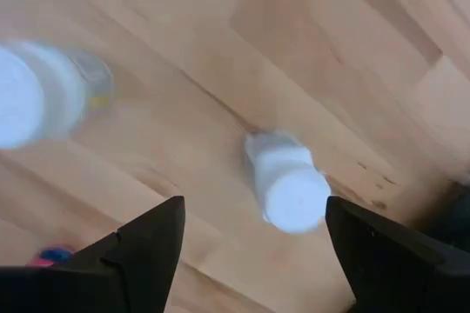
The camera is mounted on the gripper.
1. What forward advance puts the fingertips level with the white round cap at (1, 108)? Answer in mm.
21 mm
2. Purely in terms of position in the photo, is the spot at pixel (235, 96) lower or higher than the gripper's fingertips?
higher
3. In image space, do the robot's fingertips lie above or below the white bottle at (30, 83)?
below
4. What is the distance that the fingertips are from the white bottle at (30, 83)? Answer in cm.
10.6 cm
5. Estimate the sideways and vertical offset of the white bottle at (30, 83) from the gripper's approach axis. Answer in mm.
left: 94 mm, up: 44 mm
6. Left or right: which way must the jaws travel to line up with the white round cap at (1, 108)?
left
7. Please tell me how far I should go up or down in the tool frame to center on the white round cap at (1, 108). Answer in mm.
up: 34 mm
